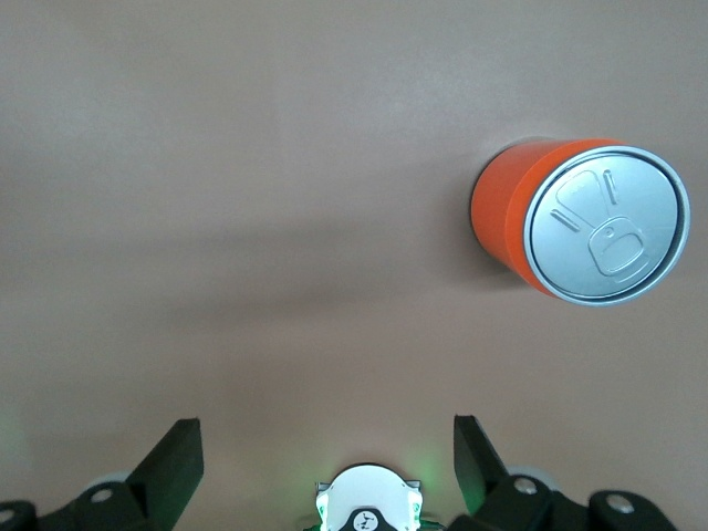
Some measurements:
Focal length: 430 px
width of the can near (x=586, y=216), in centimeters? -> 16.3 cm
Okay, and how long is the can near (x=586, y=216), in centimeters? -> 24.5 cm
